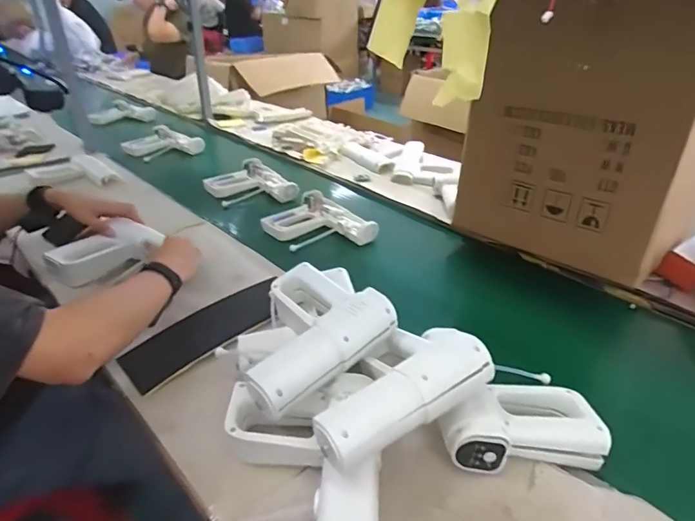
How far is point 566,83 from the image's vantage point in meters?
0.745

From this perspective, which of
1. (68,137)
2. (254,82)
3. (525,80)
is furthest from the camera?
(254,82)

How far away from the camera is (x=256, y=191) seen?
1.212 m

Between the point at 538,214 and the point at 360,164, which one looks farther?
the point at 360,164

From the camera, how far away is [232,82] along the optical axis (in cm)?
230.8

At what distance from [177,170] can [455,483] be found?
1.287 metres

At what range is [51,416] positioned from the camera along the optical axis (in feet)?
2.537

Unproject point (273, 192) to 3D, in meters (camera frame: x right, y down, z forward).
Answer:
(-0.196, -0.179, 1.191)

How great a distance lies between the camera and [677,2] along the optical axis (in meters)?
0.622

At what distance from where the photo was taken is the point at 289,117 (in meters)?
1.780

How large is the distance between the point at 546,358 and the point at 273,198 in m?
0.768

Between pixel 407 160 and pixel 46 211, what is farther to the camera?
pixel 407 160

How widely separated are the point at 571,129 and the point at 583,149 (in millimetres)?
41

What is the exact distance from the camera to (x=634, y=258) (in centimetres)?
74.8

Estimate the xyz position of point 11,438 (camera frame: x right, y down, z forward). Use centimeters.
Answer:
(-54.5, 28.8, 73.4)

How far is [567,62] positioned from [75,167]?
1.332 meters

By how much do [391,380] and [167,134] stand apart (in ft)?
4.870

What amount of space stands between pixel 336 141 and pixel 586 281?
0.918 metres

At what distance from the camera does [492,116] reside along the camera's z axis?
2.740ft

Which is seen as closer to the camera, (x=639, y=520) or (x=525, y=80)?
(x=639, y=520)

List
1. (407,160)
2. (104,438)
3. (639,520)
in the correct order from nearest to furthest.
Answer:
(639,520), (104,438), (407,160)

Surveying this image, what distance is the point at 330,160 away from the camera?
140.8 cm

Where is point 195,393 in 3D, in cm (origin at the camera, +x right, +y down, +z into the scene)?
(-21.1, 18.4, 62.8)
